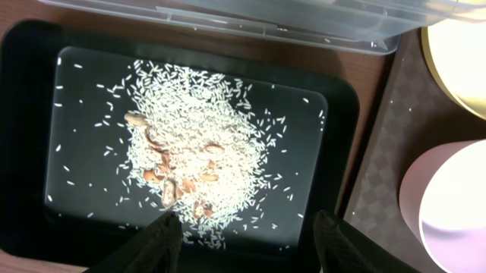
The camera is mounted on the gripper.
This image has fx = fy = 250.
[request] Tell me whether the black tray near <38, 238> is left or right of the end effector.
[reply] left
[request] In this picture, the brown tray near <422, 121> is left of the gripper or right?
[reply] right
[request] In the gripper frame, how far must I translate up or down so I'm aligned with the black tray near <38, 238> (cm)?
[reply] down by 10.3
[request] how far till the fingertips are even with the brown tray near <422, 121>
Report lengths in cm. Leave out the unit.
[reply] 14.1
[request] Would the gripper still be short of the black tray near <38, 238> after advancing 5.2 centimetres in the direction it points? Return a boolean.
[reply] True
